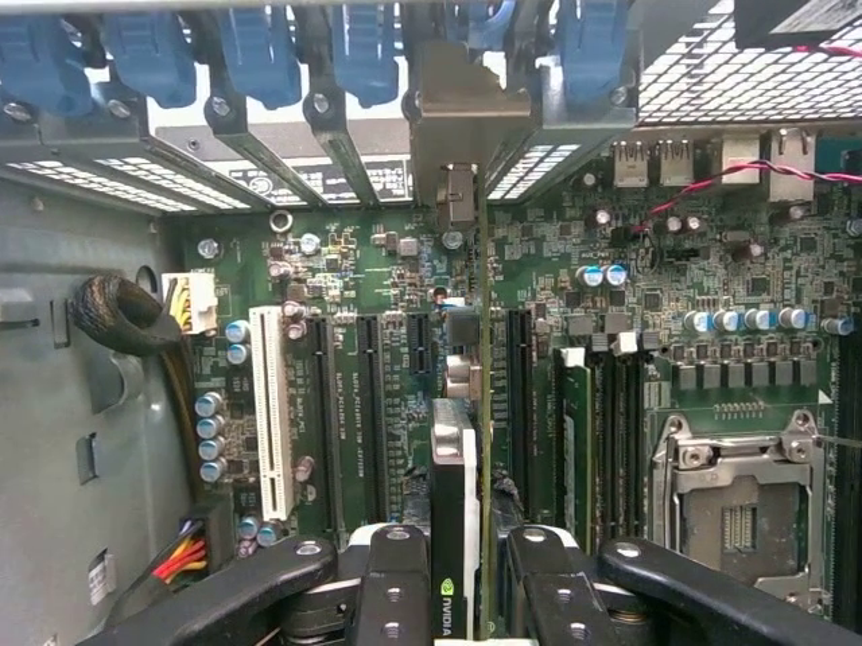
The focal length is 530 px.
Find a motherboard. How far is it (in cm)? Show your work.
Pixel: (666, 357)
Edge pixels: (214, 335), (837, 398)
Size in pixels = √((837 − 214)² + (398 − 335)²) = 626 px
Physical size ≈ 26.7 cm
Distance from the camera = focal length × physical size / size in pixels = 530 × 26.7 / 626 = 22.6 cm
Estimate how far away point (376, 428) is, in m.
0.221
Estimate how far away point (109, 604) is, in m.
0.170
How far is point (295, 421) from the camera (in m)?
0.222
